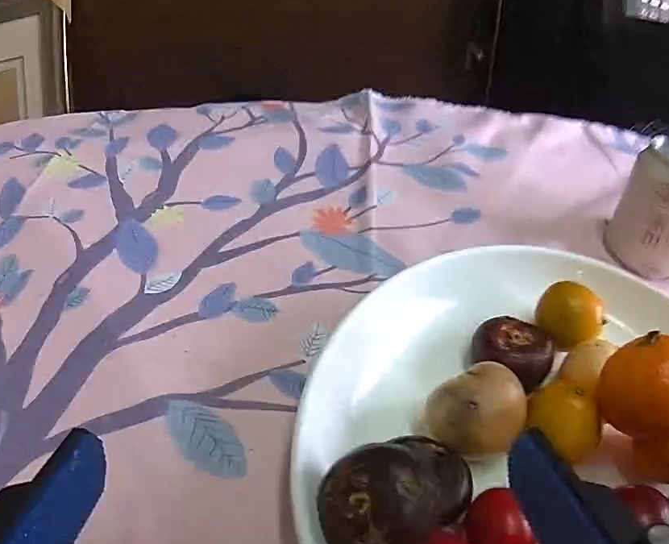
From where the picture was taken, the spot at (182,9) is about 0.855 m away.
From the spot at (430,334) to the spot at (161,384) it is 0.130 m.
The distance between the lens and the spot at (430,334) is 0.237 m.
The distance between the lens and the spot at (321,456) is 0.169 m.
